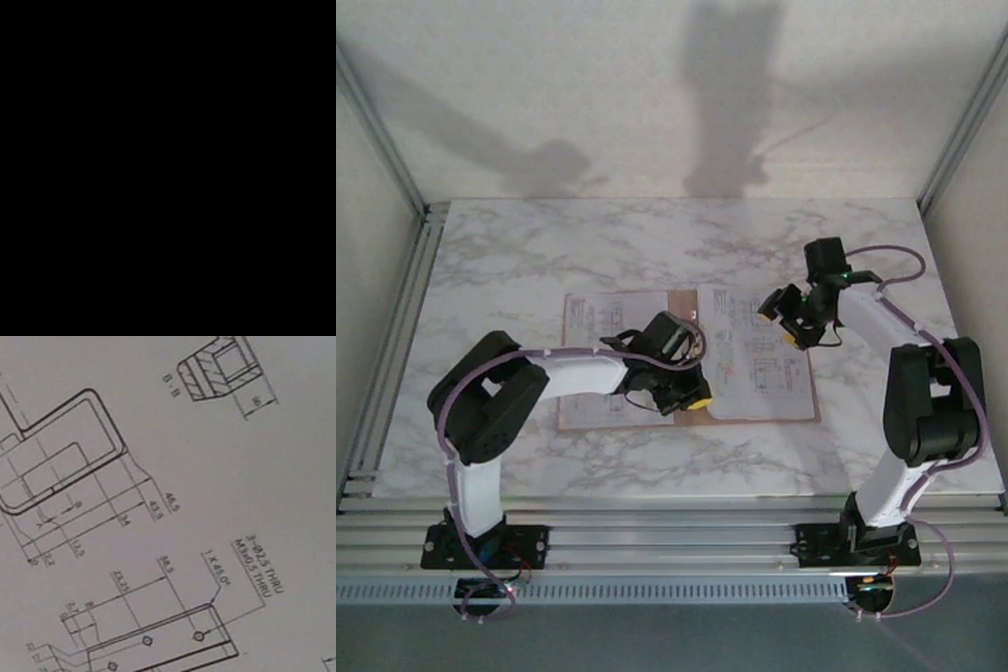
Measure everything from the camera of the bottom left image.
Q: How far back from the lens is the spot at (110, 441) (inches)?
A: The spot at (110, 441) sits about 5.7 inches away.
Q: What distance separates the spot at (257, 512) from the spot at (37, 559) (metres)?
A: My estimate is 0.062 metres.
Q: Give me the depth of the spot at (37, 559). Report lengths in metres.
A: Maybe 0.160 metres.
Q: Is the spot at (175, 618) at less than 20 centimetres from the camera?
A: yes
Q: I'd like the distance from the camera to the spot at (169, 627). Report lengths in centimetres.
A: Around 15.3 centimetres.
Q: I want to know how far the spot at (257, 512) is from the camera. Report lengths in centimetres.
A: 13.9 centimetres.
